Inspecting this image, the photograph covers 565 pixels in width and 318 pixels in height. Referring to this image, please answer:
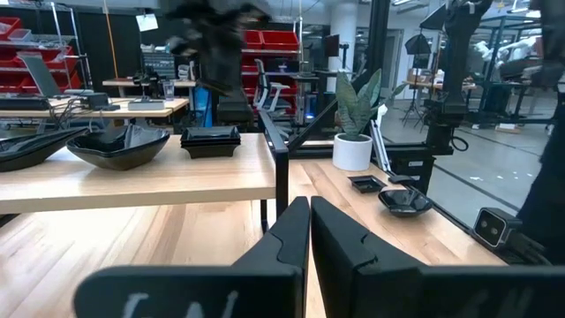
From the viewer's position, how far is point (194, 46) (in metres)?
0.41

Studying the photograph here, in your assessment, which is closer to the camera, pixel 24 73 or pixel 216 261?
pixel 216 261

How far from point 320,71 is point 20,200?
3475 millimetres

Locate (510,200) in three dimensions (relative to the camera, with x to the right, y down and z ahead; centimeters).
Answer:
(180.4, 30.3, 226.0)

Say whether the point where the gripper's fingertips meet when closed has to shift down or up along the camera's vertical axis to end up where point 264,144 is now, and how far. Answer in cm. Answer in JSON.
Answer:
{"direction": "up", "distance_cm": 4.2}

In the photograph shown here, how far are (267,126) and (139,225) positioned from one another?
0.30 meters

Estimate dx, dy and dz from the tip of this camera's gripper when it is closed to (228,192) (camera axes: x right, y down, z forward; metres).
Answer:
(-0.058, 0.006, 0.133)

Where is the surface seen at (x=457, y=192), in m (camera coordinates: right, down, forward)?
(1.451, 0.251, 2.384)

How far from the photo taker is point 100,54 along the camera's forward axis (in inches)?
146.78

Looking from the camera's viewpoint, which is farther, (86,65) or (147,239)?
(86,65)

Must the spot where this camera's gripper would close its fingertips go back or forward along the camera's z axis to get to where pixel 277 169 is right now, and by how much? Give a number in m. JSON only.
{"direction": "forward", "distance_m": 0.126}

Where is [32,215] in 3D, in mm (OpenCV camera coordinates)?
(-429, 90, 480)

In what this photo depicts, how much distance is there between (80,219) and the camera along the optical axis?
473 millimetres

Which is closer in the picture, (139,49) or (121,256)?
(121,256)

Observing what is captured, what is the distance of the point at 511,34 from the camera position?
3819mm

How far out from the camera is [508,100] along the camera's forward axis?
13.666ft

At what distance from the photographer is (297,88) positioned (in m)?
3.52

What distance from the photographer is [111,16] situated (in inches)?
146.28

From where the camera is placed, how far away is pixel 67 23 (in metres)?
3.55

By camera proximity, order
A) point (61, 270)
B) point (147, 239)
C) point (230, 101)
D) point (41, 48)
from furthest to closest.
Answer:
1. point (41, 48)
2. point (230, 101)
3. point (147, 239)
4. point (61, 270)

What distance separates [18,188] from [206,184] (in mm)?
152

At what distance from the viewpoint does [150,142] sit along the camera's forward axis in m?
0.28

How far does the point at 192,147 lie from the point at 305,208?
0.24 m

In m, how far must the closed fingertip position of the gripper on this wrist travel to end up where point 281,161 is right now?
0.12

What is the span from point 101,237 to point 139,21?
423.1cm

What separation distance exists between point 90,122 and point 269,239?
88.56 inches

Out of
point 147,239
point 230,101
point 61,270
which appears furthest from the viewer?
point 230,101
